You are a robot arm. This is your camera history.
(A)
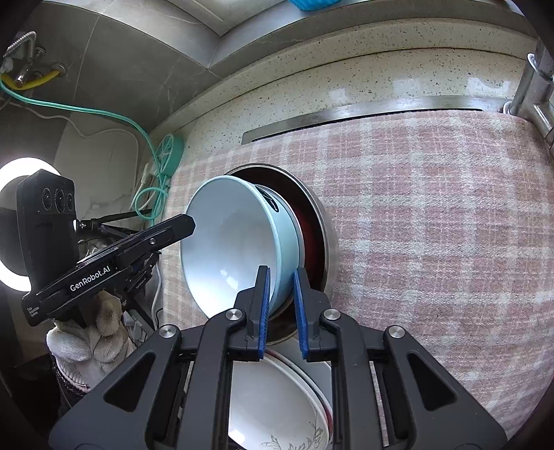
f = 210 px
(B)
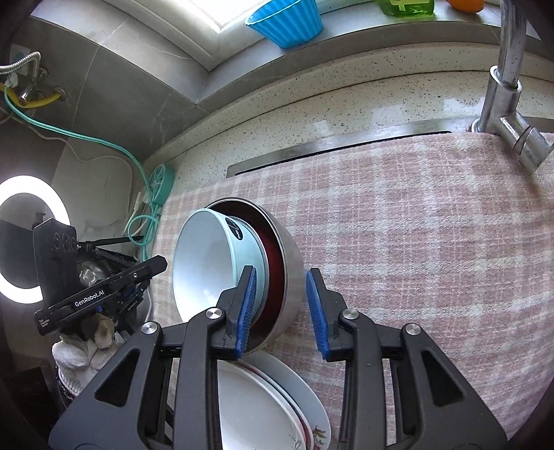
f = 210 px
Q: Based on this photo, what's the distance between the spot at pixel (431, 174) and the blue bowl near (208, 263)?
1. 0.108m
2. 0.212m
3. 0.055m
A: 2
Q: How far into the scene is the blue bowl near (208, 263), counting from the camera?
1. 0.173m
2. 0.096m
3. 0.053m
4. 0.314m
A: 1
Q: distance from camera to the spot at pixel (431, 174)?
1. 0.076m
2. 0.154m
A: 2
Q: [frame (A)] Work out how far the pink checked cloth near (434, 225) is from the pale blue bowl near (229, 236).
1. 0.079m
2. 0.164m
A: 2
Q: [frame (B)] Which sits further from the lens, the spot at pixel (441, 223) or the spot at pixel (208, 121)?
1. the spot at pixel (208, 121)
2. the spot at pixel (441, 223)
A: 1
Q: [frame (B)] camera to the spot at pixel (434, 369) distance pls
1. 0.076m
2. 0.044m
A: 2
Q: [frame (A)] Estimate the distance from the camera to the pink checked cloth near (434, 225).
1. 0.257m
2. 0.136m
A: 2
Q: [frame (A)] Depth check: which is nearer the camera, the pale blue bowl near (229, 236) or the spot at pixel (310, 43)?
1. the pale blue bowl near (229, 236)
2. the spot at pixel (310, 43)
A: 1
